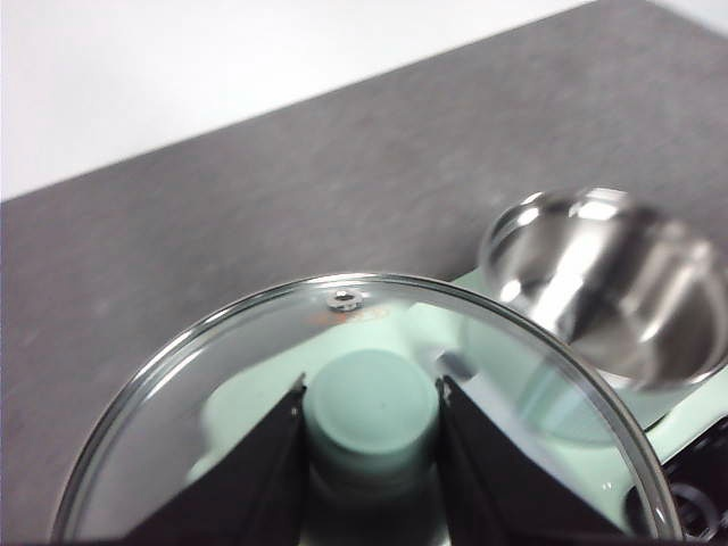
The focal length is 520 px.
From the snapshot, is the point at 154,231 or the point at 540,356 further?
the point at 154,231

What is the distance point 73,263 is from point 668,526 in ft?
1.73

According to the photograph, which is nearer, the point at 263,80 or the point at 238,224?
the point at 238,224

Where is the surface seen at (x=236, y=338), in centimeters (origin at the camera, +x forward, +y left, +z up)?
(17.0, 4.5, -2.1)

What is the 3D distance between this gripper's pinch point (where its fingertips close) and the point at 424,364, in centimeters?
5.2

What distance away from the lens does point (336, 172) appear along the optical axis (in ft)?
1.95

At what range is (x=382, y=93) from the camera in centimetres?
69.0

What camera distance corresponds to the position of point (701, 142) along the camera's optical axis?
2.067 feet

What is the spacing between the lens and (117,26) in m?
0.50

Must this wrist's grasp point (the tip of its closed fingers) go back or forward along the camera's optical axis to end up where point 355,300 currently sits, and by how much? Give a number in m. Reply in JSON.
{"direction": "forward", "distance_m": 0.058}

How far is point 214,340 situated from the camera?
6.65 inches

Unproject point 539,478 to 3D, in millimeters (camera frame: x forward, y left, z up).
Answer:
(78, -25, -31)

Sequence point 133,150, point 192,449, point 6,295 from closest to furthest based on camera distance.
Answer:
point 192,449
point 6,295
point 133,150

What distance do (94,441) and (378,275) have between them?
10.2cm

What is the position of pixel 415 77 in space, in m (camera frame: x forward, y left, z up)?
(0.714, -0.059, 0.270)

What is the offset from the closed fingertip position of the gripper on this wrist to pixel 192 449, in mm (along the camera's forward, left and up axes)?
(30, 54, -22)

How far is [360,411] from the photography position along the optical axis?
4.11 inches

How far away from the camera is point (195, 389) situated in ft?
0.53

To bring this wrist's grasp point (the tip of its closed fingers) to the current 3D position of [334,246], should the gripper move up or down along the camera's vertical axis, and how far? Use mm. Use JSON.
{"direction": "up", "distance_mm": 57}

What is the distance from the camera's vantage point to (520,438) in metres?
0.16

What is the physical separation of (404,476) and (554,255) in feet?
0.99

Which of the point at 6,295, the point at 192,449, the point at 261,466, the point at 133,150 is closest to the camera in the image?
the point at 261,466

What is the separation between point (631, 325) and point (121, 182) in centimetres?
52.8

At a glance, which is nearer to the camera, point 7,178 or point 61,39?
point 61,39

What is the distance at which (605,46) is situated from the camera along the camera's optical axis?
2.523ft

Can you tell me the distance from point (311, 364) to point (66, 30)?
48.4 centimetres

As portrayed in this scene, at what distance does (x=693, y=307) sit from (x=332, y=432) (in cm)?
32.5
